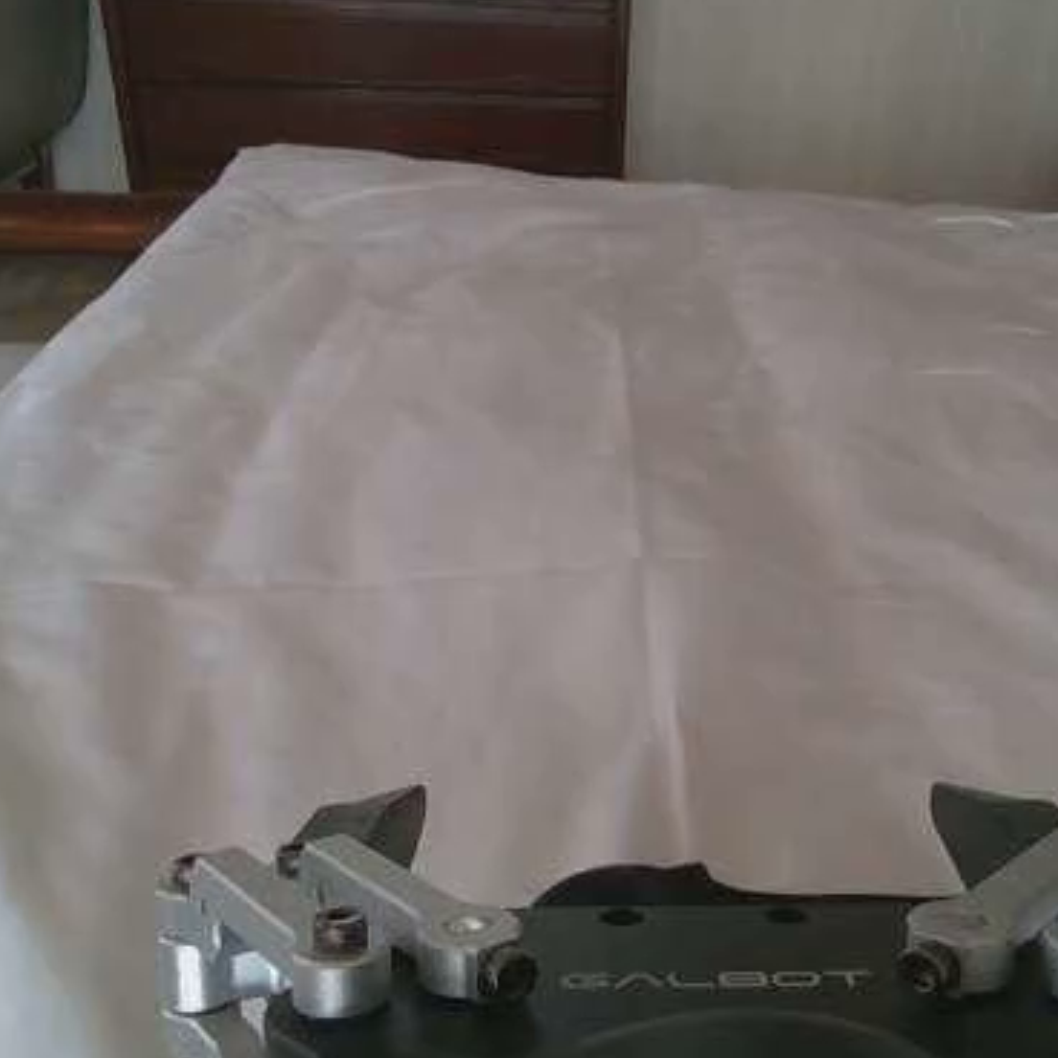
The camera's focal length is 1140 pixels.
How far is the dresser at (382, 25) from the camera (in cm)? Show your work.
Actual size ~ 113.1 cm
Opposite edges: (108, 32), (628, 19)
Size in the image = sqrt((628 - 108)**2 + (32 - 19)**2) = 520 px
Depth = focal length * actual size / size in the image = 1140 * 113.1 / 520 = 247.9 cm
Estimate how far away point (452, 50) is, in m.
2.511
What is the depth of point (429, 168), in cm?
120.3
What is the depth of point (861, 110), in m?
3.109
